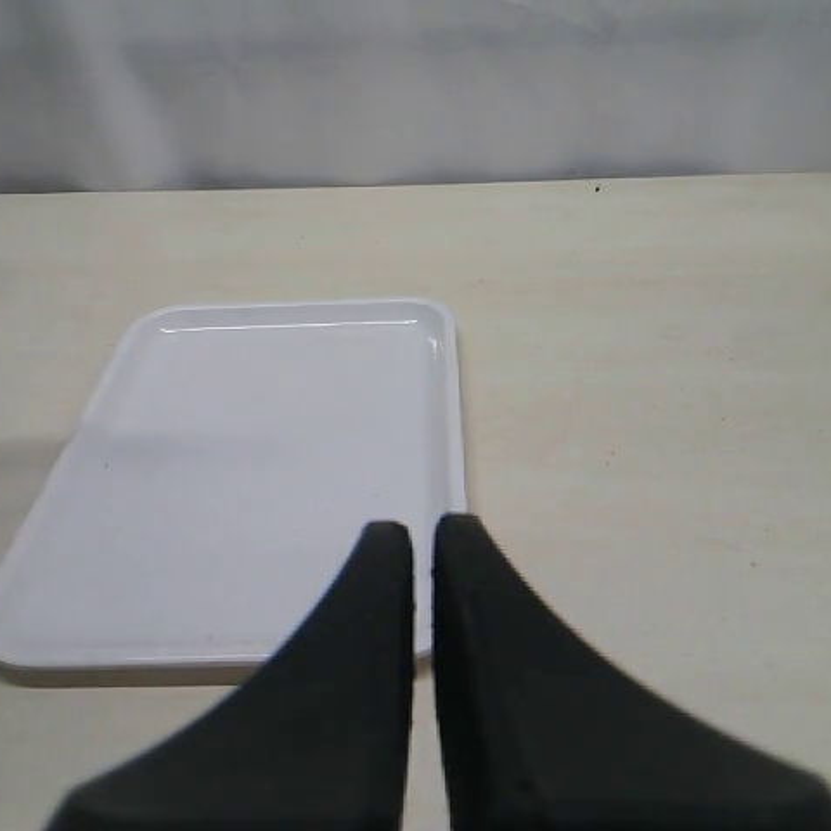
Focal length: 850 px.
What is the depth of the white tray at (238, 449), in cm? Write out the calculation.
Physical size ~ 19.4 cm
Edges: (42, 492), (463, 477)
Size in the image = sqrt((463 - 42)**2 + (492 - 477)**2) = 421 px
Depth = focal length * physical size / size in the image = 850 * 19.4 / 421 = 39.2 cm
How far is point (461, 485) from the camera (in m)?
0.387
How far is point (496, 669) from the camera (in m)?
0.076
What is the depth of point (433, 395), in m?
0.452
